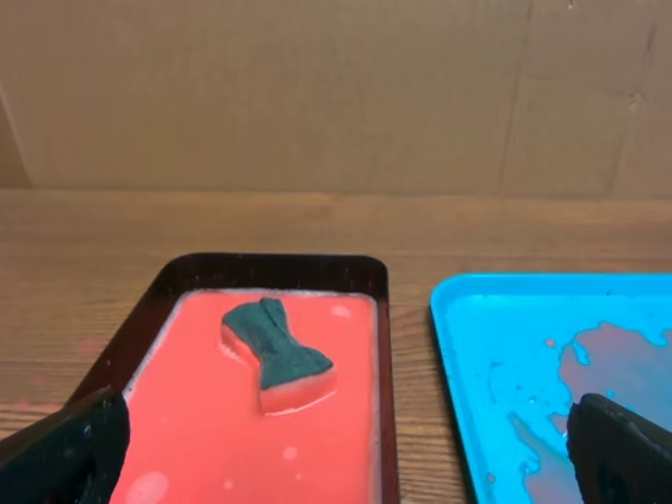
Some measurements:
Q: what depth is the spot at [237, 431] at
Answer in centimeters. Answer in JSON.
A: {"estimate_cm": 27.8}
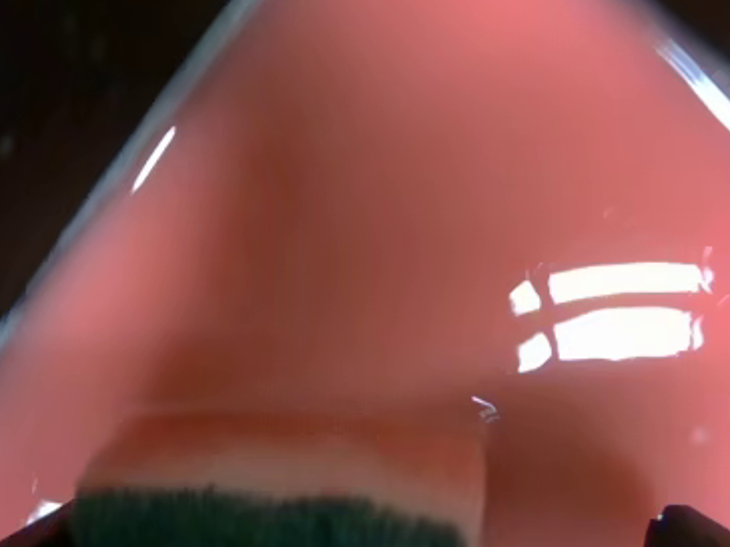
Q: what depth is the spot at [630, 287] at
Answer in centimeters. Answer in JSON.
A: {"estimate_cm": 9.5}
